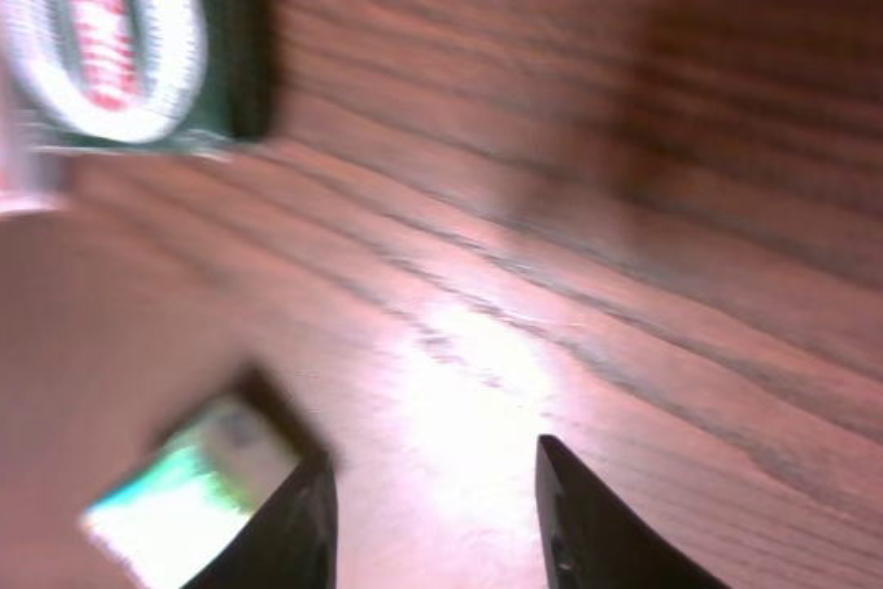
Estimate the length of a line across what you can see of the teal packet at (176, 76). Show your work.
Real size ≈ 6.9 cm
Endpoints: (15, 76), (272, 76)
Size in pixels = 272 − 15 = 257 px
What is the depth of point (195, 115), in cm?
12.6
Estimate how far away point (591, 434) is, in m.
0.148
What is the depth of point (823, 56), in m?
0.104
